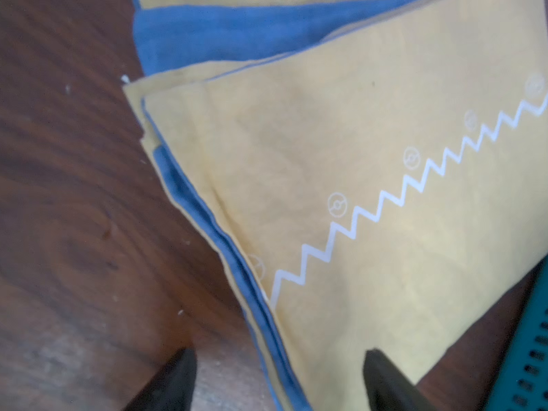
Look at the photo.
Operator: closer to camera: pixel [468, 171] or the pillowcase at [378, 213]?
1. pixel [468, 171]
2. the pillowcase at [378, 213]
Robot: 2
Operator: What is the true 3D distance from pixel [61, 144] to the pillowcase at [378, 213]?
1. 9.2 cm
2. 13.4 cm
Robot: 2
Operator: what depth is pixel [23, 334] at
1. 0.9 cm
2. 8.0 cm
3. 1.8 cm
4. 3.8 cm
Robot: 2
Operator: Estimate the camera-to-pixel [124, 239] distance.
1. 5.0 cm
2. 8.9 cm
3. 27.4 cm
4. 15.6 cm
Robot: 2
